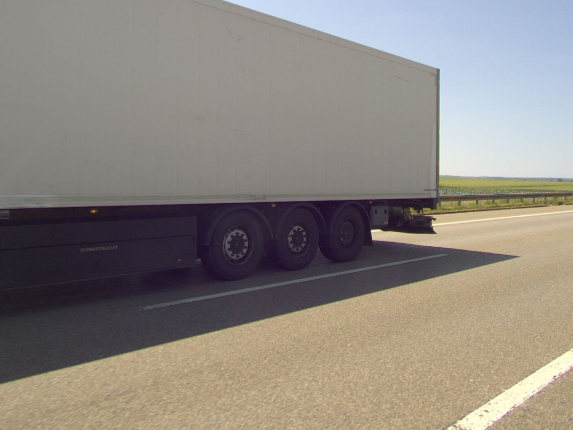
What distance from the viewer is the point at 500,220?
1857 cm

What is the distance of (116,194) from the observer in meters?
5.81

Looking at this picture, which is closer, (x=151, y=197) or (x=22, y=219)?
(x=22, y=219)

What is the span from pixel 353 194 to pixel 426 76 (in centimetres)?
357

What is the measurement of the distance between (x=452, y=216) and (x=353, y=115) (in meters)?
12.8

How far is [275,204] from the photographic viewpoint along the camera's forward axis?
8.32m

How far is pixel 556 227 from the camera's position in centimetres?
1641

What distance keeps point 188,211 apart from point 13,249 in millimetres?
2393

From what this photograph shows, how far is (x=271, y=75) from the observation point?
7504 millimetres

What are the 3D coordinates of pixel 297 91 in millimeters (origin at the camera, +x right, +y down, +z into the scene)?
(187, -1971, 7898)

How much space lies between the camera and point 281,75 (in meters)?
7.68

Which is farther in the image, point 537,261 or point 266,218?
point 537,261

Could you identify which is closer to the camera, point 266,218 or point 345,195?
point 266,218

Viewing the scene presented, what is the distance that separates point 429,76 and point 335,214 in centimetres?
410

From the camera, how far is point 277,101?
25.0ft

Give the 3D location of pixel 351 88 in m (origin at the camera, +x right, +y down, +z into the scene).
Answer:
(1.19, -2.24, 8.82)

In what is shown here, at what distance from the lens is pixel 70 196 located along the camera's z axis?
214 inches

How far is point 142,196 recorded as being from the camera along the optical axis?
6.04 meters

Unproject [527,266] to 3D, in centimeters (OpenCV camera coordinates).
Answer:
(422, 85, 871)

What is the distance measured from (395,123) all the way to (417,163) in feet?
3.72

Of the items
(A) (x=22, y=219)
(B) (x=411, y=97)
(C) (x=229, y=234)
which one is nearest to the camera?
(A) (x=22, y=219)

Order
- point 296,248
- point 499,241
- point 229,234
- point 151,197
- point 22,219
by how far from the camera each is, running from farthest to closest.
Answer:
point 499,241
point 296,248
point 229,234
point 151,197
point 22,219

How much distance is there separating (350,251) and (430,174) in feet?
9.93
